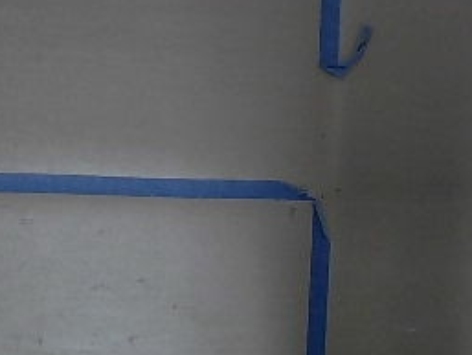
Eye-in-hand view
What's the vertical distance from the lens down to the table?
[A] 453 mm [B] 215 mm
A
